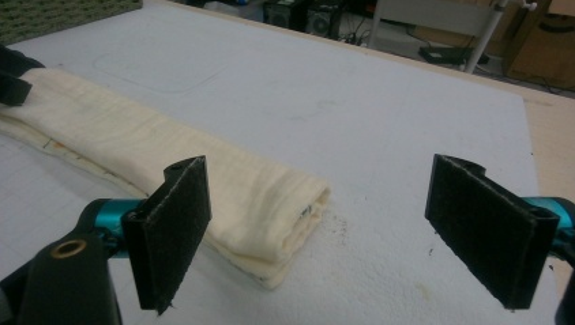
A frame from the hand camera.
* **point (547, 71) camera range:** 183 centimetres
* **point (532, 167) camera range:** 25 centimetres
* **point (438, 200) camera range:** 10 centimetres
